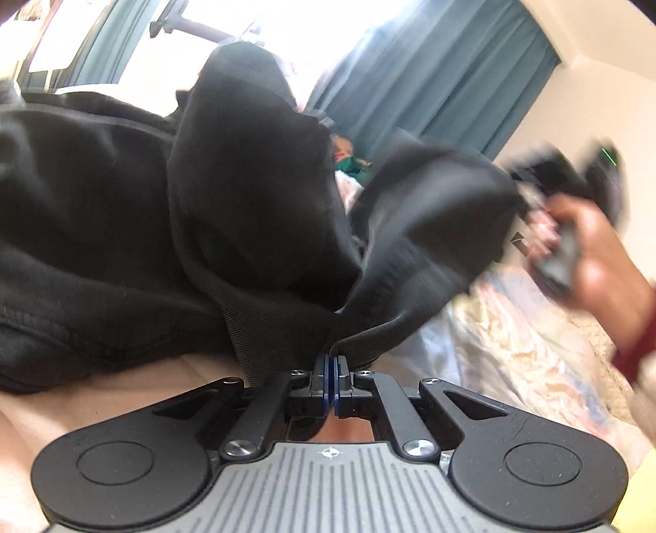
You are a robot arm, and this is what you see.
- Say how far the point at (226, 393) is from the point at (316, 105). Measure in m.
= 1.49
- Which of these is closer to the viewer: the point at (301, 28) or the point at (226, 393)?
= point at (226, 393)
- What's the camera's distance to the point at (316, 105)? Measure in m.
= 1.27
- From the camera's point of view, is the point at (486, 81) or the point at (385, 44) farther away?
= point at (486, 81)
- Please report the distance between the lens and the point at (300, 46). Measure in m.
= 1.33
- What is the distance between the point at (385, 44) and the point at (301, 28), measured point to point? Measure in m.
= 0.48
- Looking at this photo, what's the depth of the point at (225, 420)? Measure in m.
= 0.08
